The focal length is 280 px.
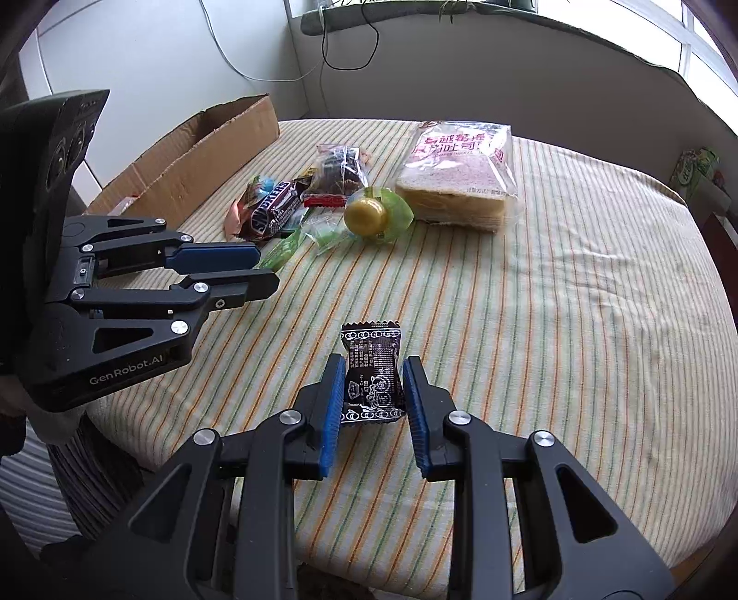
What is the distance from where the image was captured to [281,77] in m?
0.565

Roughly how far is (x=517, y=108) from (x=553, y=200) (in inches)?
20.02

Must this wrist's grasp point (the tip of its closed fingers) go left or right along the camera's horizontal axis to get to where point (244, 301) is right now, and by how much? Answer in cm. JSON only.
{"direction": "left", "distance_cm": 6.5}

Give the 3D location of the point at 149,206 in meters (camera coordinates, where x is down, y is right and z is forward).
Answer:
(-0.077, -0.199, 0.190)

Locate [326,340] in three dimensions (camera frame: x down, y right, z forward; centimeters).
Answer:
(2.7, -2.4, 15.3)

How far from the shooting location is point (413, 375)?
10.4 cm

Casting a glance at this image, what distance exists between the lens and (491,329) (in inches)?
5.72

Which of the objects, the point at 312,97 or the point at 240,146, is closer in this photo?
the point at 240,146

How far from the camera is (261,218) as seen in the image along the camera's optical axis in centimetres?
20.0

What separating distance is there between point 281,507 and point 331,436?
3.2 centimetres

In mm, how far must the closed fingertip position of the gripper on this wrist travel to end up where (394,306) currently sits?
44

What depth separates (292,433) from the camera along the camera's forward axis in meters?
0.071

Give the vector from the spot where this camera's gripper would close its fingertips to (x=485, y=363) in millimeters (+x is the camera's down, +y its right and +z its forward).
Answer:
(1, 58, 6)

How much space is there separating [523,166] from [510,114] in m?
0.464

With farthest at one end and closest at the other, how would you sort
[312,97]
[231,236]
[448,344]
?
1. [312,97]
2. [231,236]
3. [448,344]

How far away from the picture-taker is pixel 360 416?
0.109 meters

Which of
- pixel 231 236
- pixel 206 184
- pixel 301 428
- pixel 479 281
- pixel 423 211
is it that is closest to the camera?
pixel 301 428

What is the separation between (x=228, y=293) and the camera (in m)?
0.125

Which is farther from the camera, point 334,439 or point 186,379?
point 186,379

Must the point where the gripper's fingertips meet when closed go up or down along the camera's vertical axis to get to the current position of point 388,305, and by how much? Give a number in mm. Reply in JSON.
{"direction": "up", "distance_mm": 28}

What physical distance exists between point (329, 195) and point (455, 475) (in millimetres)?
205

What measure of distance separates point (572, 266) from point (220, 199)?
1.056 feet

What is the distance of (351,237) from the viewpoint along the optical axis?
19.8 centimetres

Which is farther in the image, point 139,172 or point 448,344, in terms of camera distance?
point 139,172

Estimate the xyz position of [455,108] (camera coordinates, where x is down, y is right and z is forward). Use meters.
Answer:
(-0.453, 0.210, 0.576)

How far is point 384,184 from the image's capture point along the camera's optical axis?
23.2 cm

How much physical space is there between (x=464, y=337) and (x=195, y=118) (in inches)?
18.86
